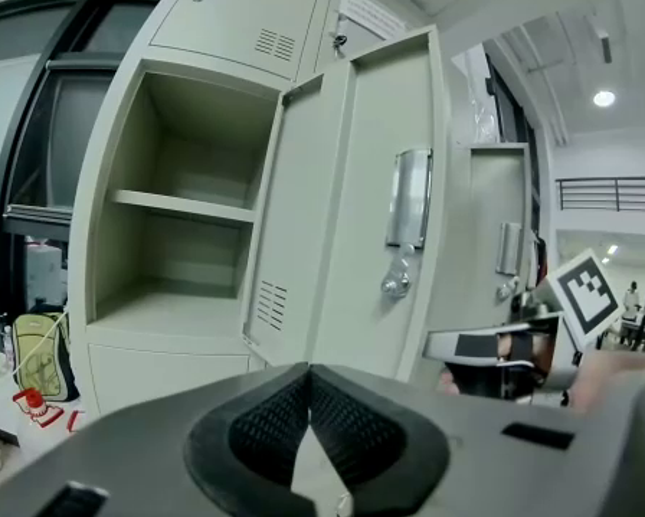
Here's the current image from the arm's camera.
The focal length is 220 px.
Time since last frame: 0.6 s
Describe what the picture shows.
A gripper's wide-angle camera looks at a pale locker with one door swung open to show two empty shelf spaces, with a green backpack on the left and a black-and-white square marker on the right.
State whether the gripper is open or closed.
The gripper's fingers appear closed, with their tips meeting.
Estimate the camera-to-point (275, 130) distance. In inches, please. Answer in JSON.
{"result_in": 12.4}
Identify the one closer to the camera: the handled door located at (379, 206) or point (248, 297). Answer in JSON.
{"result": "handled door located at (379, 206)"}
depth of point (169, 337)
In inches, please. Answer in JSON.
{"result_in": 10.7}
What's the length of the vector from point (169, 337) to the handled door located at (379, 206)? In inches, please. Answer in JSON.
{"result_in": 13.3}
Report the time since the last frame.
0.6 s
